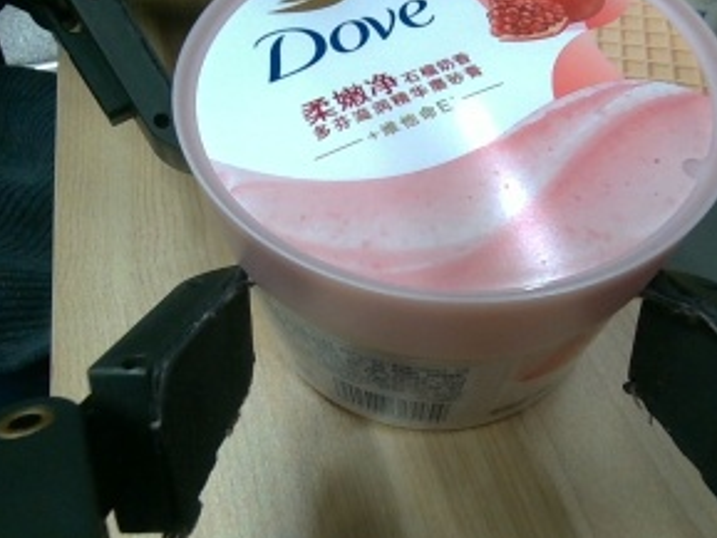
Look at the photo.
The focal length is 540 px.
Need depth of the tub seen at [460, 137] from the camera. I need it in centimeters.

7.5

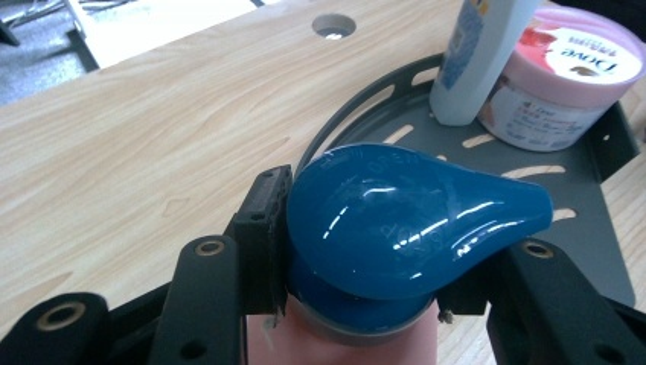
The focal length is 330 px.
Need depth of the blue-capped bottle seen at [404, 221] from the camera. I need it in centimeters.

6.9

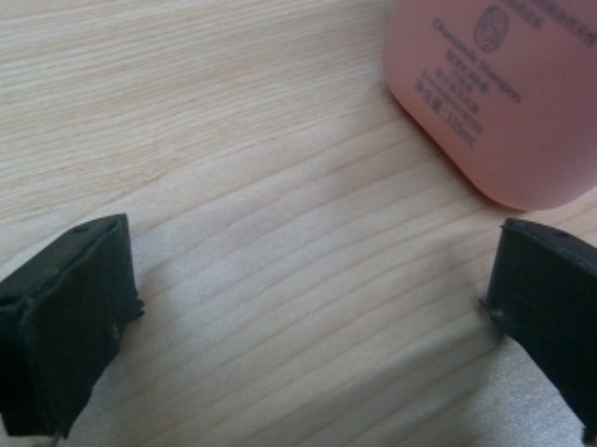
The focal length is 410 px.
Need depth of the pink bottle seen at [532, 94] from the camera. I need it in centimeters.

8.2

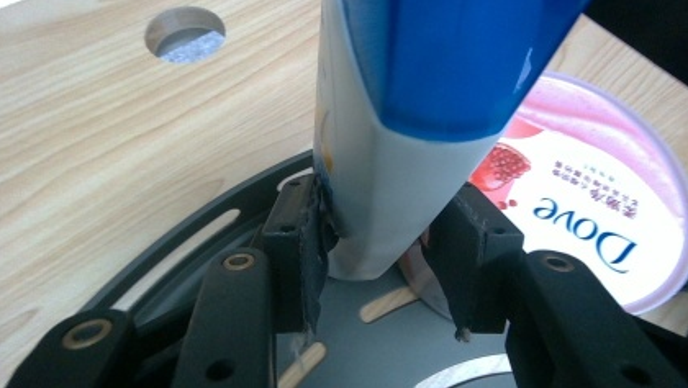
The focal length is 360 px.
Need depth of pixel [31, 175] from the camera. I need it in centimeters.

18.2

